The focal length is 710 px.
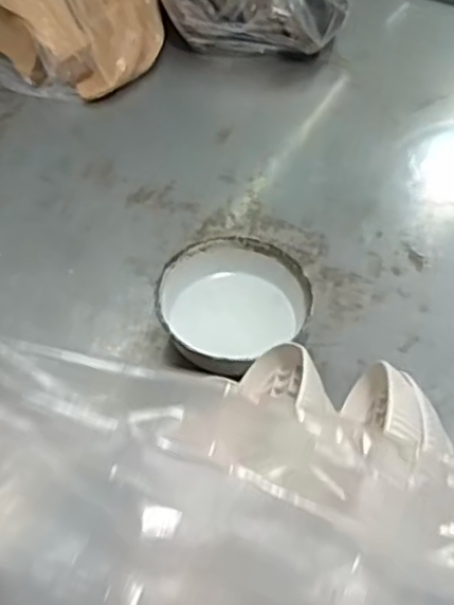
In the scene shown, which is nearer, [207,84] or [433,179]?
[433,179]

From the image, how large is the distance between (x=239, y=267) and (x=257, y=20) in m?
0.454

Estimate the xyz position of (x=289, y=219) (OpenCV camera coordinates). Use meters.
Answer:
(0.074, -0.099, 0.839)

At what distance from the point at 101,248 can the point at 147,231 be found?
5.8cm

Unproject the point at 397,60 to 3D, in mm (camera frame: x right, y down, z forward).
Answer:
(255, -361, 1035)

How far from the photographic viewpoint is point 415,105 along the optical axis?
0.987m

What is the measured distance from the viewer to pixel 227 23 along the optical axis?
1008 mm

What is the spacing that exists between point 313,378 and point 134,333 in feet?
0.910

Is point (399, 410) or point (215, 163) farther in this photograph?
point (215, 163)

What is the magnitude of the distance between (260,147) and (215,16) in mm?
235

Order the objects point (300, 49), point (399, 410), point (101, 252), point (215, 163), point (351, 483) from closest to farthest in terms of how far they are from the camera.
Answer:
point (351, 483) < point (399, 410) < point (101, 252) < point (215, 163) < point (300, 49)

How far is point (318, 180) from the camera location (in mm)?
882

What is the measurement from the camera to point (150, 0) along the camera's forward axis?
0.997 metres

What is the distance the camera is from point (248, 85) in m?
1.015

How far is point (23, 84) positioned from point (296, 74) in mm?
397

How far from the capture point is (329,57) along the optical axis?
1.037 m

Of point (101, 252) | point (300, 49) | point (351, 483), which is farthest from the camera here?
point (300, 49)

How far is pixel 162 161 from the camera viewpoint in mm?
903

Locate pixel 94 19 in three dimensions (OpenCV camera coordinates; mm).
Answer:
(-192, -409, 998)

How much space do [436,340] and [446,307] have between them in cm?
4.7

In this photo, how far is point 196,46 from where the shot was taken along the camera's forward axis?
1045 mm

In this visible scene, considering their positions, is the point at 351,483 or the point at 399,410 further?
the point at 399,410

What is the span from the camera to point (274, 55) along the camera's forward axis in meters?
1.038
